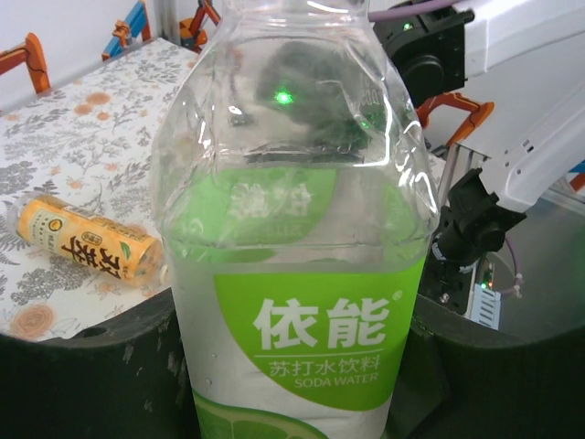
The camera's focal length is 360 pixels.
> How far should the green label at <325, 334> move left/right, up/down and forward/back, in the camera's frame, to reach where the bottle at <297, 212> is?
left by 6 mm, up by 24 mm, back by 6 mm
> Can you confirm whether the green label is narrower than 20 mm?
no
